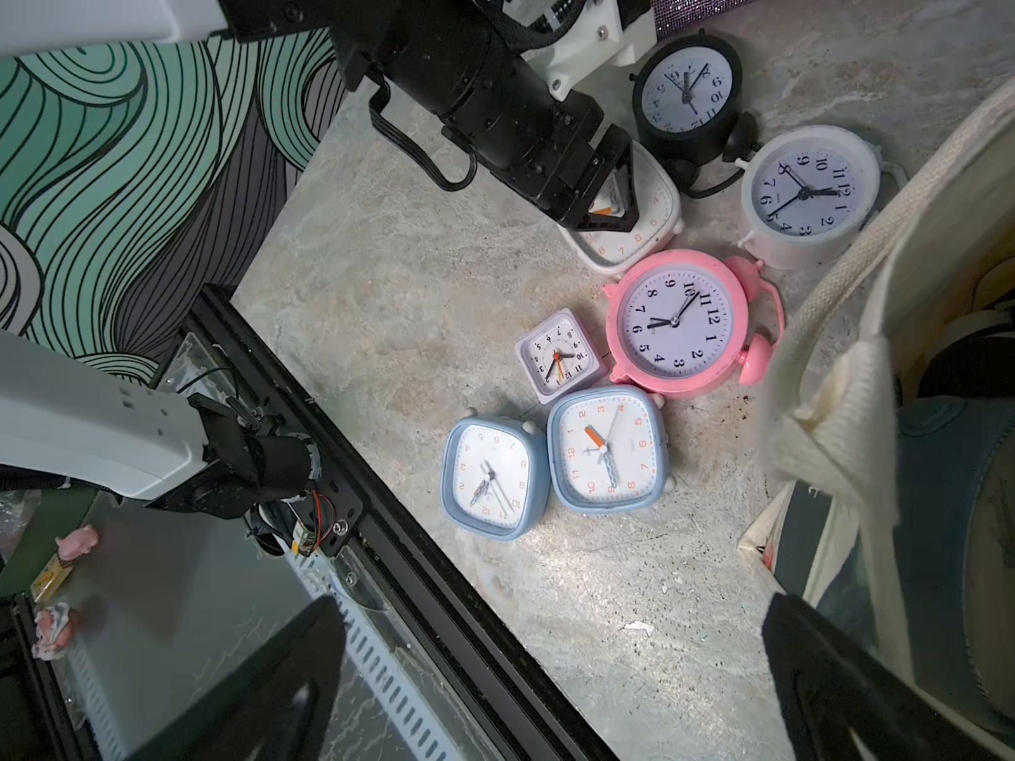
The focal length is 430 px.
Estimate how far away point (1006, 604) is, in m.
0.167
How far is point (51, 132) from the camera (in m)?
0.437
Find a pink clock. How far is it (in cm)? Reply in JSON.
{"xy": [677, 310], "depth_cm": 34.3}
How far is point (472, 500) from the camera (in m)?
0.375
